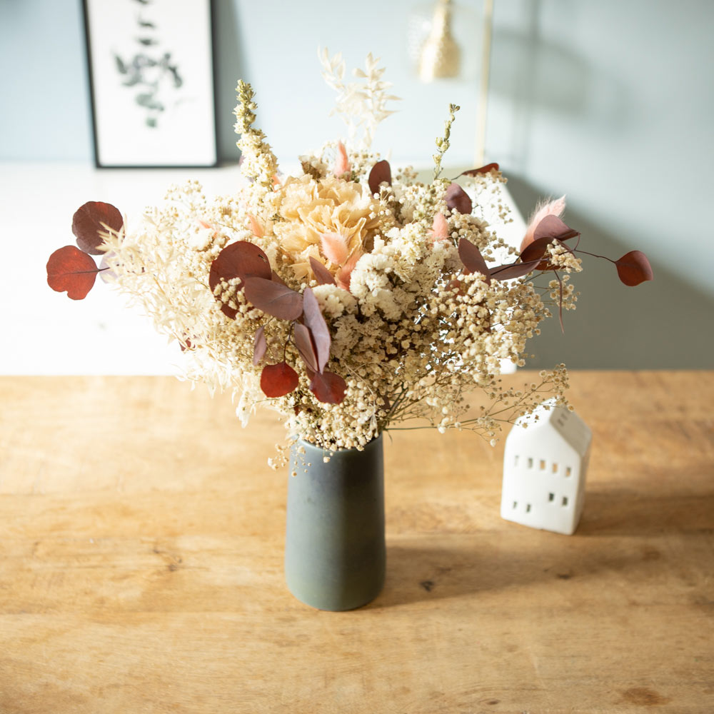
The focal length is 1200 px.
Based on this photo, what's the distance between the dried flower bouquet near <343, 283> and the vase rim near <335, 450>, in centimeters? 14.0 cm
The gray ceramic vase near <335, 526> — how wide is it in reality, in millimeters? 74 mm
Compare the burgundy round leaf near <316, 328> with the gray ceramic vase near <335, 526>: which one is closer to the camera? the burgundy round leaf
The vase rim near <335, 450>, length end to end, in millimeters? 65 mm
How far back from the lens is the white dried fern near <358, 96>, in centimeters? 85.8 cm
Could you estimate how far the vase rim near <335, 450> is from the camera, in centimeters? 87.7 cm
